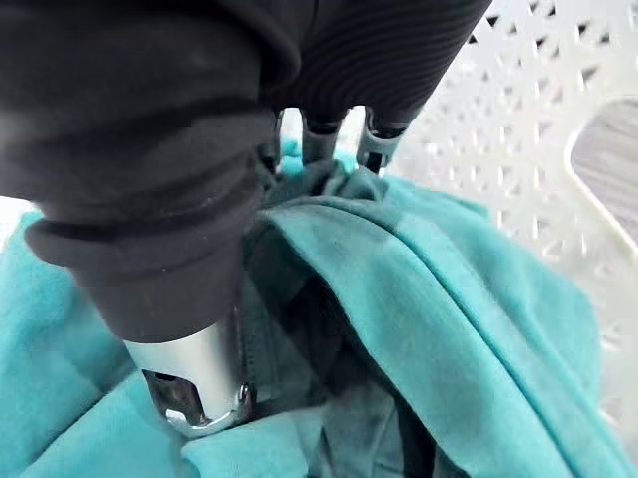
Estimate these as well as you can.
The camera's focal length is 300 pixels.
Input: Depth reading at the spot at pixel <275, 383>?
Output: Roughly 88 mm from the viewpoint.
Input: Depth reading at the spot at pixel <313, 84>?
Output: Roughly 75 mm from the viewpoint.
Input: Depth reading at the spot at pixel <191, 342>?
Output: Roughly 64 mm from the viewpoint.
